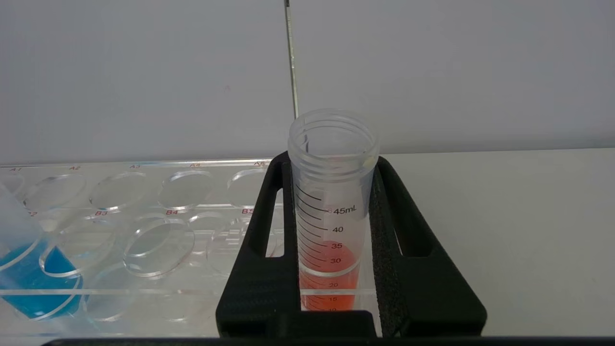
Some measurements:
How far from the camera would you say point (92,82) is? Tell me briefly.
27.1 cm from the camera.
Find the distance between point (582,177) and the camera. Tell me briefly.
Looks like 27.8 cm.
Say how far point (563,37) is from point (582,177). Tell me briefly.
Roughly 12.6 cm.
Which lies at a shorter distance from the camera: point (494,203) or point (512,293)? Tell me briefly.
Pretty sure it's point (512,293).
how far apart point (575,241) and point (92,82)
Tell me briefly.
That's roughly 41.2 cm.
